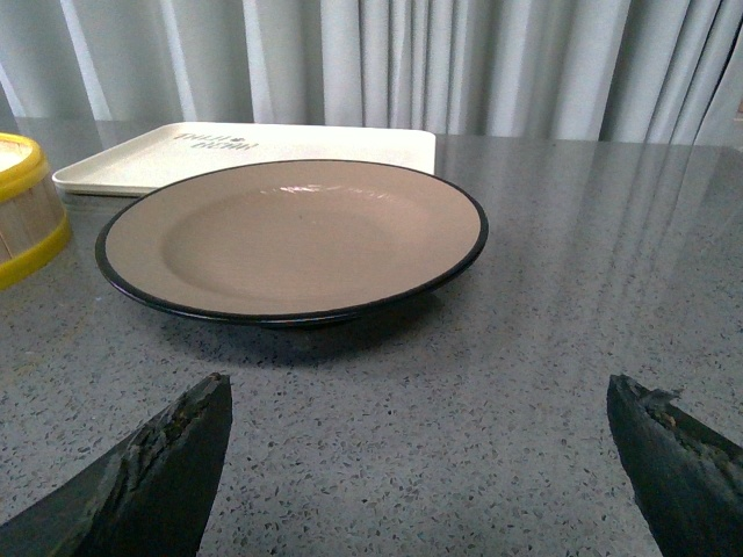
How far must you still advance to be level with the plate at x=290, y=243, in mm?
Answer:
approximately 208 millimetres
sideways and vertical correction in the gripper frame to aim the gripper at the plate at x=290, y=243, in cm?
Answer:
6.3 centimetres left, 6.3 centimetres down
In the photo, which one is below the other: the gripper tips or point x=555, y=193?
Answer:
the gripper tips
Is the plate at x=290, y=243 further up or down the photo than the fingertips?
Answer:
up
